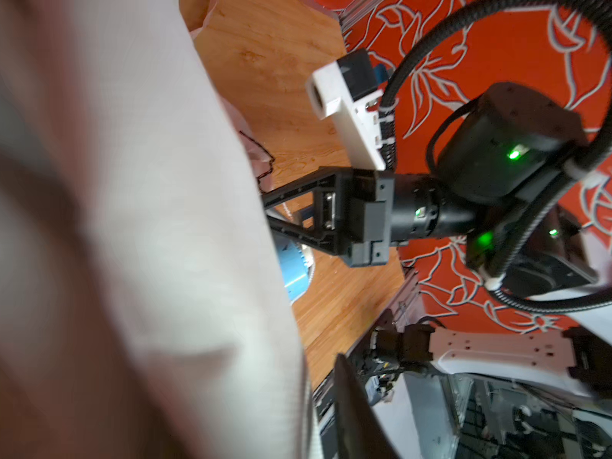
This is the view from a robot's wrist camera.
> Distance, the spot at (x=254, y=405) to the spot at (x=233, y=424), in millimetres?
That's roughly 22 millimetres.
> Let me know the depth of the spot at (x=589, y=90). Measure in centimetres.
Maybe 51.2 centimetres.
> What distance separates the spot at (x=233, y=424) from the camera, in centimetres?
The depth is 6.8 centimetres.
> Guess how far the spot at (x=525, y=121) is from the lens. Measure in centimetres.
Close to 16.5 centimetres.
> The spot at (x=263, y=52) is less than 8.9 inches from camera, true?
no
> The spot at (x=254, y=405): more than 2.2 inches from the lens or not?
yes
